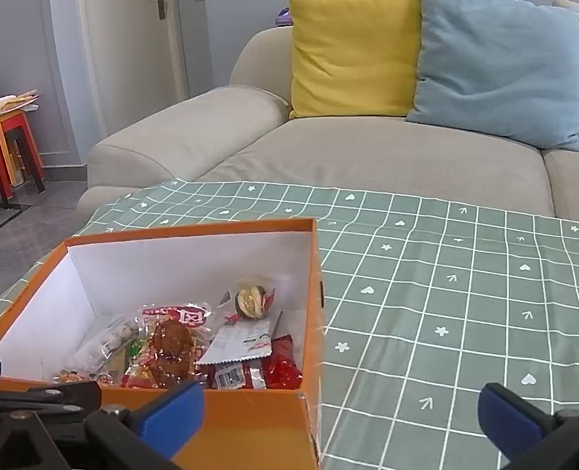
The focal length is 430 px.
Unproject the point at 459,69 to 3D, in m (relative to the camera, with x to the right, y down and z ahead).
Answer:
(0.403, -0.420, 0.942)

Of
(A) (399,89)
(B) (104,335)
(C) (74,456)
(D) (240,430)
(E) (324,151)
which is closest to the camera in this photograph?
(C) (74,456)

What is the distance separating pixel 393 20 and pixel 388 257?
787mm

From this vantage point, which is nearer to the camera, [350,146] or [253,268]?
[253,268]

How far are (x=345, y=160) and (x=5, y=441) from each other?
817mm

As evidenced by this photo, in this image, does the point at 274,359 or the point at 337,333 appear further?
the point at 337,333

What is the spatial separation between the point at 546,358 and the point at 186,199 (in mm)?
655

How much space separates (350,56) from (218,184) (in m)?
0.564

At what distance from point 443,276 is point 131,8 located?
2705mm

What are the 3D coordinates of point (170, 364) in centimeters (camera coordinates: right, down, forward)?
(-10.1, 10.5, 33.7)

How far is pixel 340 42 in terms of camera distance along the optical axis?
1.106 metres

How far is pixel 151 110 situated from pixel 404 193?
2.451 m

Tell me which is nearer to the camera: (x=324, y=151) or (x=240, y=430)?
(x=240, y=430)

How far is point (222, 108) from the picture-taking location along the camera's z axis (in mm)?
1144

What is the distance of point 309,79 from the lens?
3.839 feet

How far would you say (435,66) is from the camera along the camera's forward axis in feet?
3.232

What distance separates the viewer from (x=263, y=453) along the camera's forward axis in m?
0.267

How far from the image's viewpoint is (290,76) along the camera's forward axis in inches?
50.82

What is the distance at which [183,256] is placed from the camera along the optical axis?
445mm

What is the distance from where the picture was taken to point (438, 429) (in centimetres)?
31.7

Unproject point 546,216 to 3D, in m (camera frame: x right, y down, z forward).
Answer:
(0.417, -0.040, 0.615)

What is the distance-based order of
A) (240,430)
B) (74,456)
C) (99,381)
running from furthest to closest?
(99,381), (240,430), (74,456)

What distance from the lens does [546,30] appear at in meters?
0.839
